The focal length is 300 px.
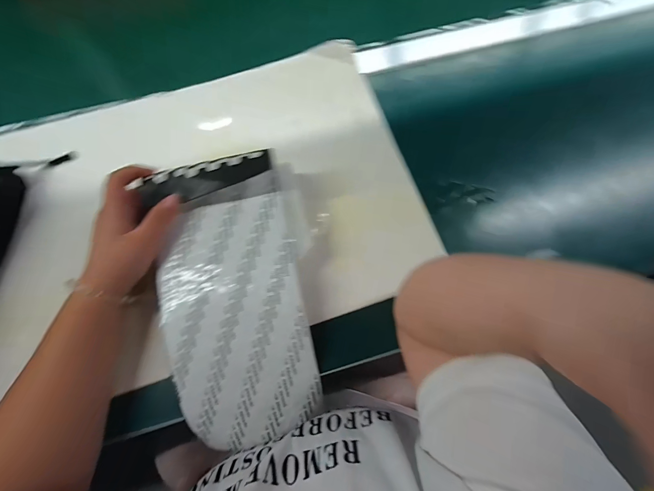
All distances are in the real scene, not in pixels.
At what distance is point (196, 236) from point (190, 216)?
0.073 ft

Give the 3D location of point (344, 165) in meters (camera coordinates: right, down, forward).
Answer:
(0.021, -0.096, 0.368)

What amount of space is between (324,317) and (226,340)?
0.332ft

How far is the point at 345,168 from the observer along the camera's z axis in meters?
0.37

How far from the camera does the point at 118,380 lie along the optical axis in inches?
11.96

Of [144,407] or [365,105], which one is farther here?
[365,105]

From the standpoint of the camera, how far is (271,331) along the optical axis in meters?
0.29

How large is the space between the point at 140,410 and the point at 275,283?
0.663 ft

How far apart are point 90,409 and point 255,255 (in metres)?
0.21

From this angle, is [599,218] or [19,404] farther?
[599,218]

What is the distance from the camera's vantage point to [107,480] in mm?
399

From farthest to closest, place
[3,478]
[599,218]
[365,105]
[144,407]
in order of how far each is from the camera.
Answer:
1. [599,218]
2. [365,105]
3. [144,407]
4. [3,478]

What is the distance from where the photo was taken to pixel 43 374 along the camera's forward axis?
0.856ft

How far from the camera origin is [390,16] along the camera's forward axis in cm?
88.2

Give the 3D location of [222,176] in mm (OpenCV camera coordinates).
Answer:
(-103, -68, 300)

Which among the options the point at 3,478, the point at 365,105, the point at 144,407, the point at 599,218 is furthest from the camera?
the point at 599,218

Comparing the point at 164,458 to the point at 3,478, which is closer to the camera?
the point at 3,478

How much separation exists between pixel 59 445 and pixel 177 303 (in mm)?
152

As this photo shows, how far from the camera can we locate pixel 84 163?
1.276 feet

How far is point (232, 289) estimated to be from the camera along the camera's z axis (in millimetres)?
294

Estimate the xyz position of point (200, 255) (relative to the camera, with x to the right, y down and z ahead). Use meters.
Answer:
(-0.125, 0.010, 0.301)

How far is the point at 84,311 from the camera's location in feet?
0.91

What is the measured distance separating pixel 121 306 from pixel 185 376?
93 millimetres
